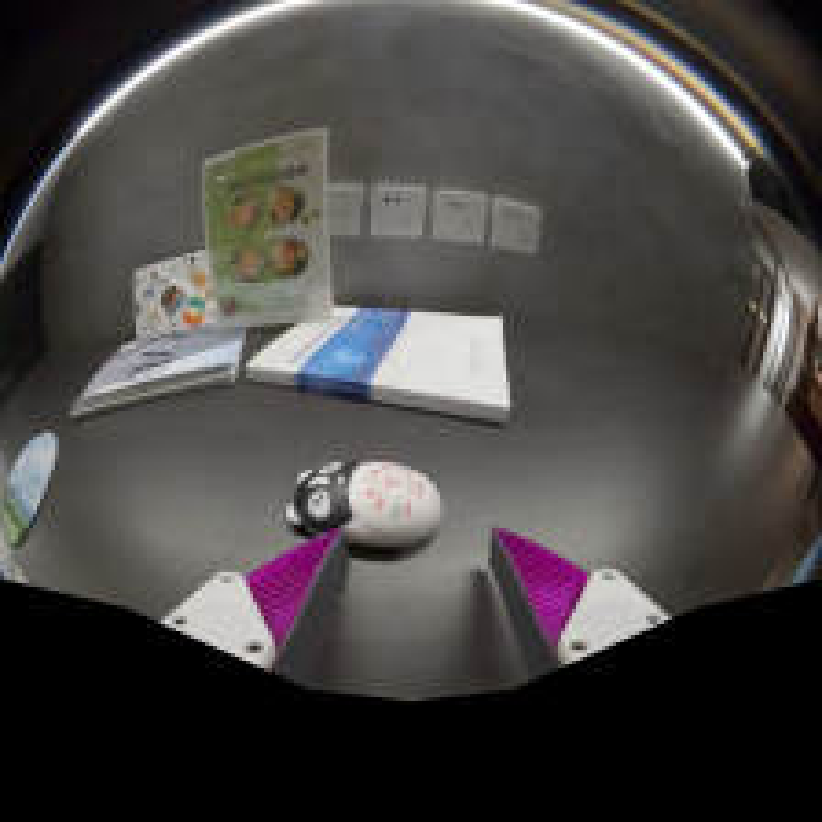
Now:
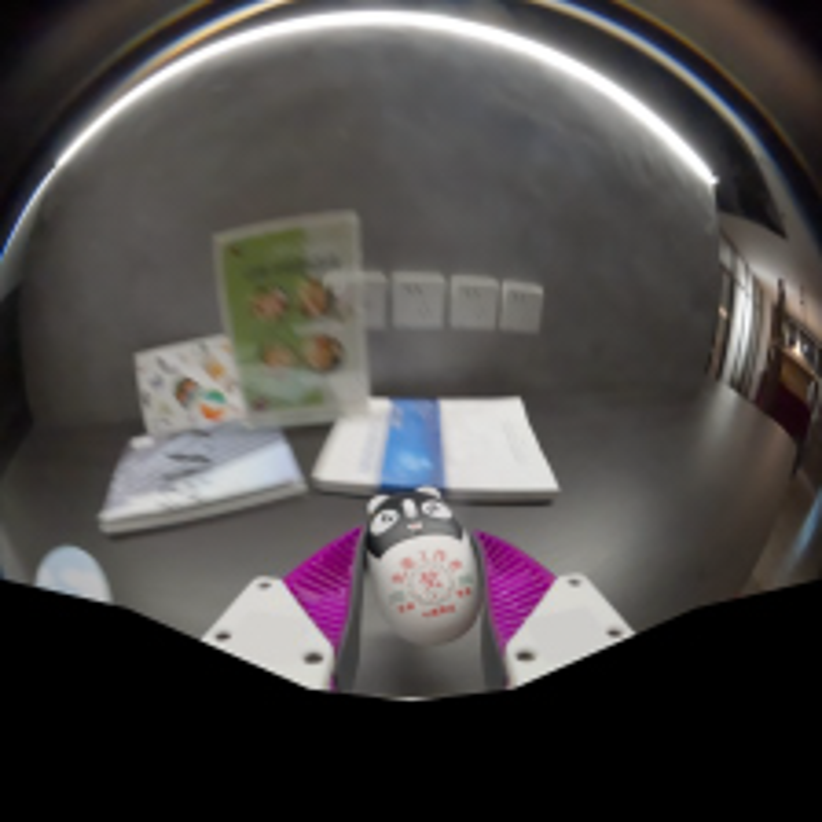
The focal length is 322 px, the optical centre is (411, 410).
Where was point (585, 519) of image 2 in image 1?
[542, 452]
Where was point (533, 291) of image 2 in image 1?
[530, 210]
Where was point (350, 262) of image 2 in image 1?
[318, 170]
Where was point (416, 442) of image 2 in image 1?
[362, 342]
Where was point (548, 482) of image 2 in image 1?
[501, 400]
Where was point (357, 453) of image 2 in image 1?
[297, 347]
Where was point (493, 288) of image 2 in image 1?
[482, 201]
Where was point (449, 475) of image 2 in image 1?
[381, 373]
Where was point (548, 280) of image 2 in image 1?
[548, 205]
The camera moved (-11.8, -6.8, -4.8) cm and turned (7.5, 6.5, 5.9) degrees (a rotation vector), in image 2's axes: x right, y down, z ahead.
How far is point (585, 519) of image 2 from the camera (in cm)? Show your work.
Match in image 1: (542, 452)
Lens distortion: too large to triangulate
Depth ≈ 33.8 cm
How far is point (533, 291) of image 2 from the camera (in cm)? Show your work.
Match in image 1: (530, 210)
Lens distortion: too large to triangulate
Depth ≈ 56.0 cm
